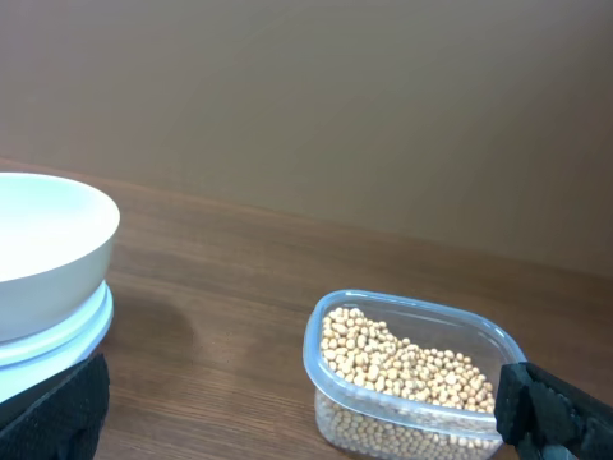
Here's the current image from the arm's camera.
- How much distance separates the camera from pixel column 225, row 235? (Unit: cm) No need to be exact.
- Looks like 54 cm.
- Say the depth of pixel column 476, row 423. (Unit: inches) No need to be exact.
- 9 in.
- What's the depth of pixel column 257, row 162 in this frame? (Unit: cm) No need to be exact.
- 61 cm from the camera.
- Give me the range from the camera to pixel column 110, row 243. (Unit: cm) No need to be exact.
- The camera is 31 cm from pixel column 110, row 243.
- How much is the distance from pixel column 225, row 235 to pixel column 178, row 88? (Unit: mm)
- I get 220 mm.
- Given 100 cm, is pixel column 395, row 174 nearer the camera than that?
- yes
